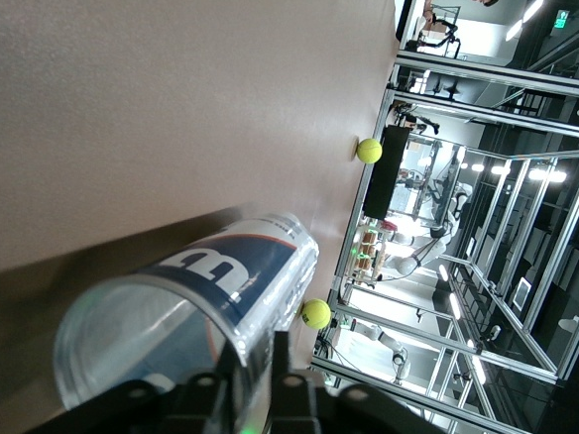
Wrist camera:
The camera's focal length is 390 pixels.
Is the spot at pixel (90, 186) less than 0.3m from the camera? Yep.
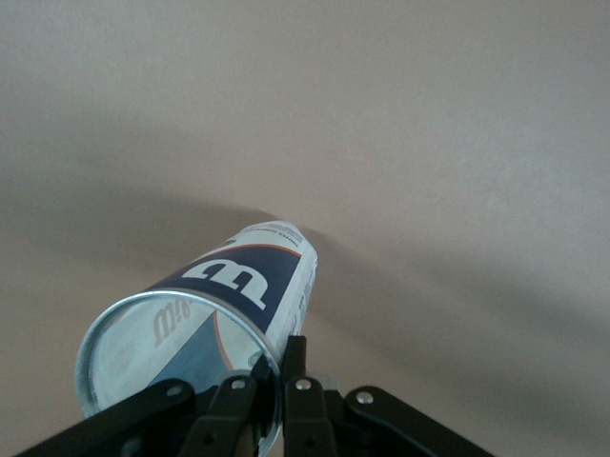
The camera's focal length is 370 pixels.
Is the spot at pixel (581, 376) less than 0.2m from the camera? Nope.
